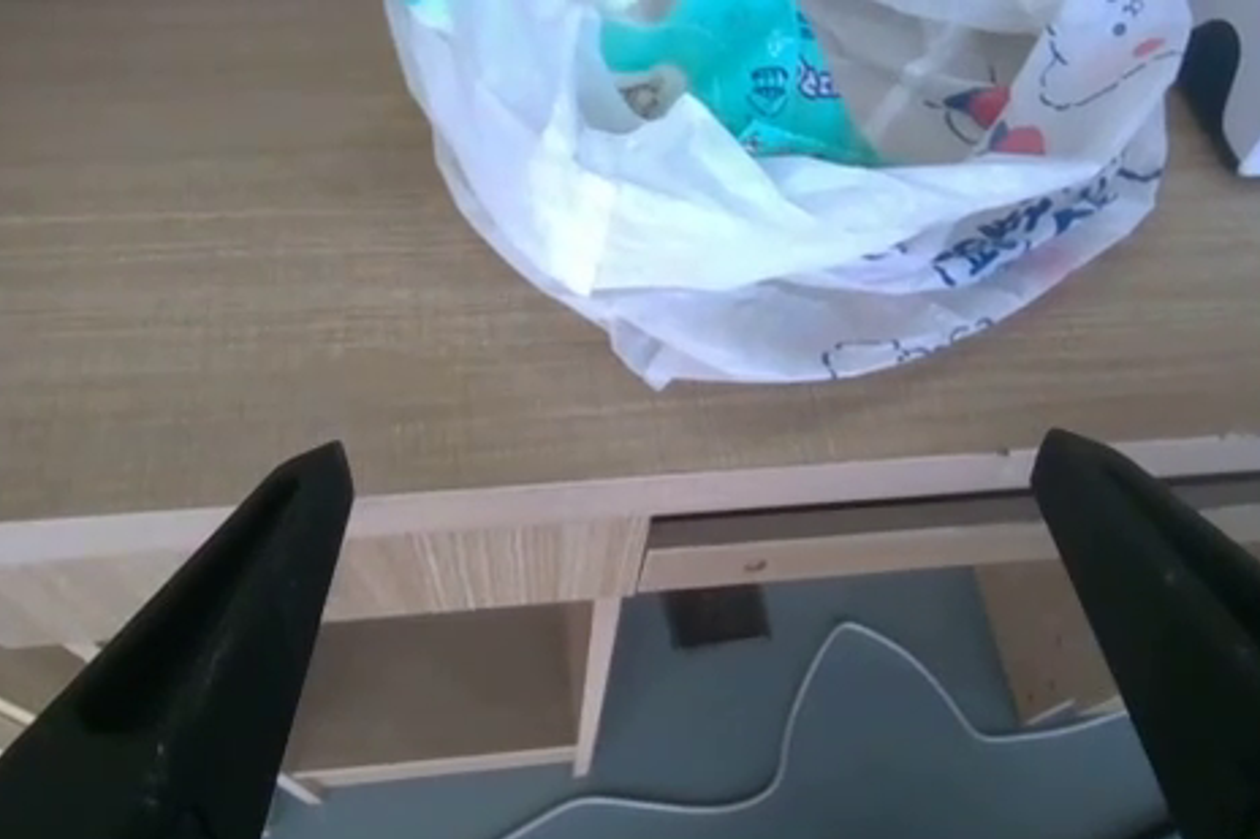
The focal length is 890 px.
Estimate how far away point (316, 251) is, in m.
0.326
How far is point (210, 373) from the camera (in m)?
0.297
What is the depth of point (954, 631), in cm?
103.3
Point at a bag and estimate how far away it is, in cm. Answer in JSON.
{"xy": [824, 191], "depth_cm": 26.3}
